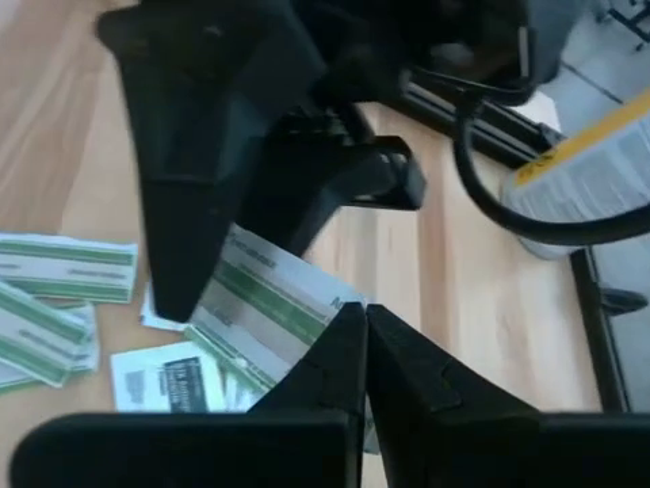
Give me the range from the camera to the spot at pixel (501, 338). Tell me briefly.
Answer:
0.396 m, roughly.
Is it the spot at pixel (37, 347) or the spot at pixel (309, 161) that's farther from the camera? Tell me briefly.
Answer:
I'd go with the spot at pixel (37, 347).
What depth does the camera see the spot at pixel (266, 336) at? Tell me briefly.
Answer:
0.125 m from the camera.
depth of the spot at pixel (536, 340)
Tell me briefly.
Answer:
Roughly 0.419 m from the viewpoint.
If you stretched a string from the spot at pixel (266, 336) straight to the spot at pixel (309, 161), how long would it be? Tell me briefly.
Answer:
About 0.059 m, straight-line.
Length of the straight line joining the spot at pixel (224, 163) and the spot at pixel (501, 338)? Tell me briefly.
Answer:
Estimated: 0.357 m.
